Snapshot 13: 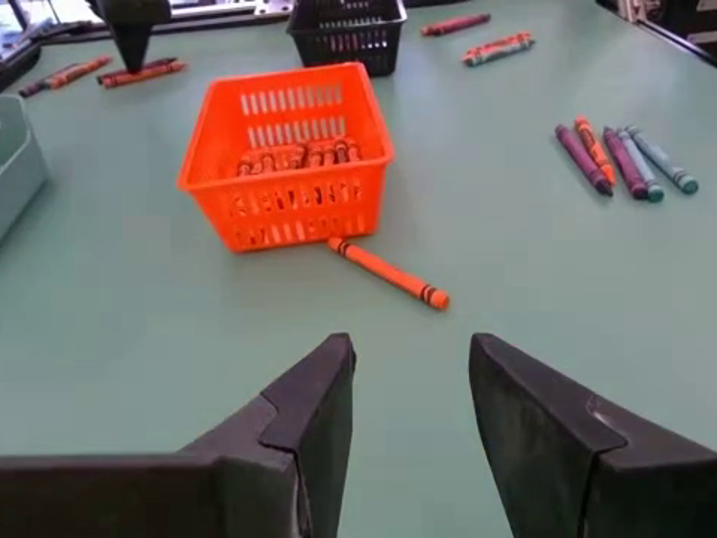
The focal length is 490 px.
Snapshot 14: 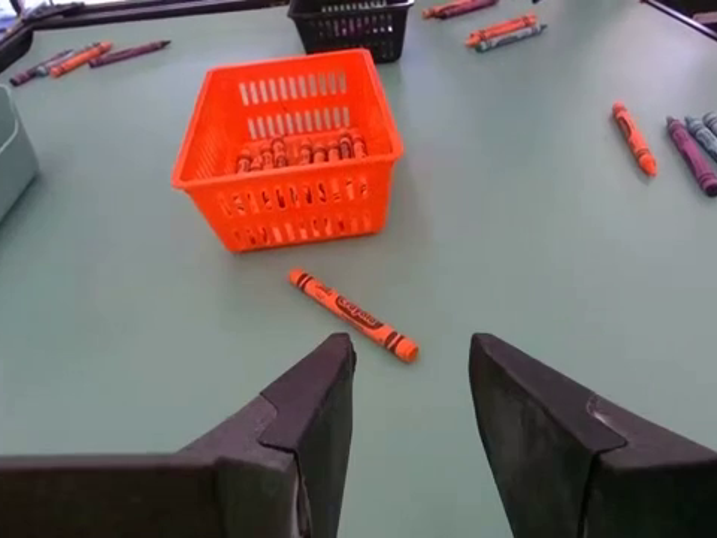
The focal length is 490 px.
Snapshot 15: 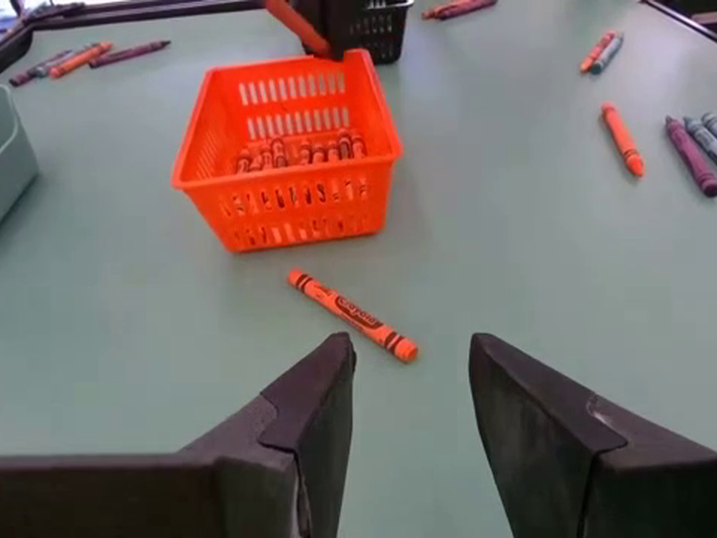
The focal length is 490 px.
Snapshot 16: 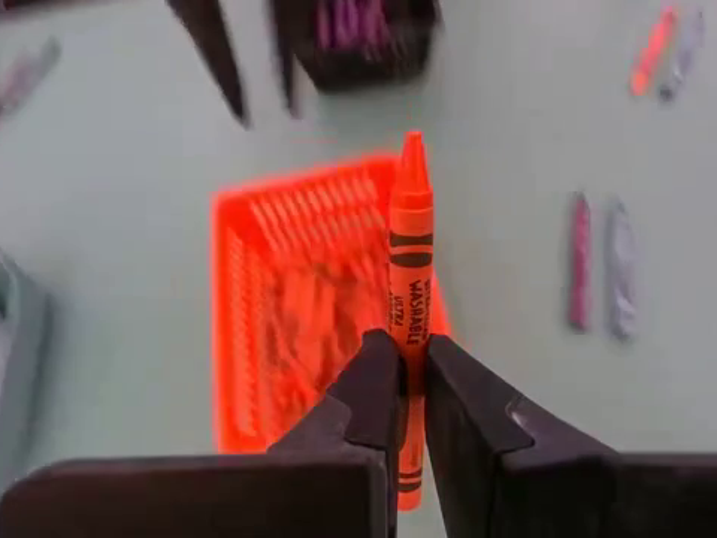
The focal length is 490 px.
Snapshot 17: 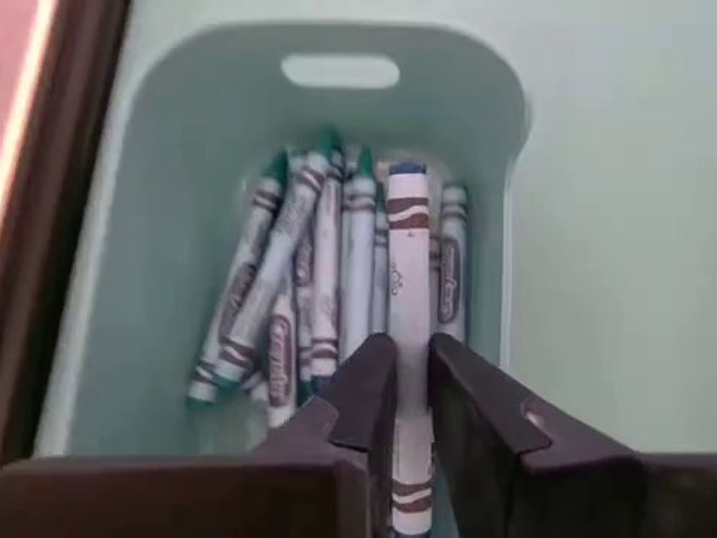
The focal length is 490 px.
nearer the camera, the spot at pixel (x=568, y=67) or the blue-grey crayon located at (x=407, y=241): The blue-grey crayon located at (x=407, y=241)
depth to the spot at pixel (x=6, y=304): 16 centimetres
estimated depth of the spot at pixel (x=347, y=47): 13 centimetres
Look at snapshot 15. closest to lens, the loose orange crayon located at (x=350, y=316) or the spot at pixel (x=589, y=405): The spot at pixel (x=589, y=405)
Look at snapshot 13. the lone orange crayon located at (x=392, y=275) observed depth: 31 centimetres
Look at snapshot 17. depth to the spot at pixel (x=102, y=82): 18 centimetres
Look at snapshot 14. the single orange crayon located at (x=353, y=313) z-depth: 27 centimetres
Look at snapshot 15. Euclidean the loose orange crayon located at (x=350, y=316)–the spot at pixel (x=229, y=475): 23 centimetres
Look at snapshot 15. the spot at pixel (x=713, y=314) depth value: 27 centimetres
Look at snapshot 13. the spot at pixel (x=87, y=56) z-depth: 69 centimetres
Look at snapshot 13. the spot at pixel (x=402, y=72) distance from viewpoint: 57 centimetres
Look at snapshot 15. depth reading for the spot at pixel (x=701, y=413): 22 centimetres
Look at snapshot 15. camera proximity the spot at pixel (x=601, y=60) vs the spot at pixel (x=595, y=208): The spot at pixel (x=595, y=208)
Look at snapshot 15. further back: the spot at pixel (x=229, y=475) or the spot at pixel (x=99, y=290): The spot at pixel (x=99, y=290)
